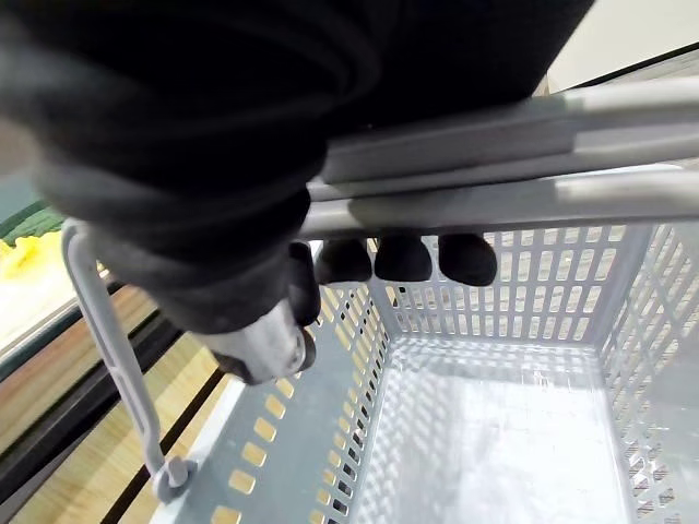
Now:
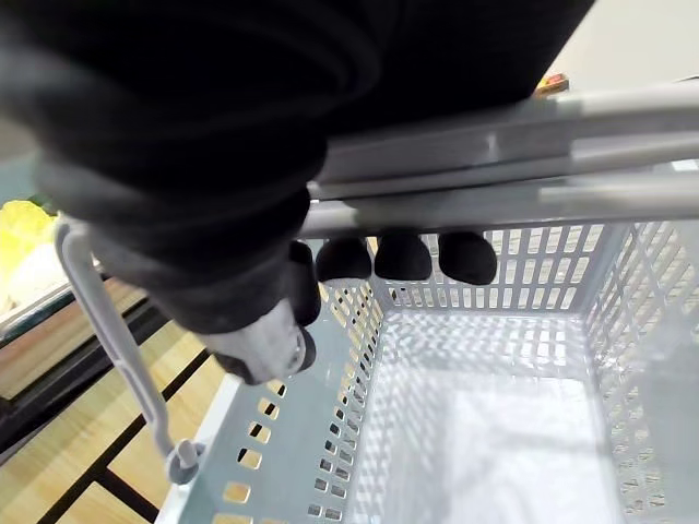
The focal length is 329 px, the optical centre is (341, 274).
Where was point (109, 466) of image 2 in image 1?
out of view
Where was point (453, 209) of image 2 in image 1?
moved
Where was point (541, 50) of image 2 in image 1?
on the gripper
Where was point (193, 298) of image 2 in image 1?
on the gripper
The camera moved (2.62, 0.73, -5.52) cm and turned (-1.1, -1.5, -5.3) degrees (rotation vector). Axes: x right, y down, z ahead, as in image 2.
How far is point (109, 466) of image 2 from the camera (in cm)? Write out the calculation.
Same point in image 1: out of view, so can't triangulate
Depth ~ 41.6 cm
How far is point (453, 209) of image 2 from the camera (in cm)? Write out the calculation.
Same point in image 1: it moved, so can't triangulate
Depth ~ 8.9 cm
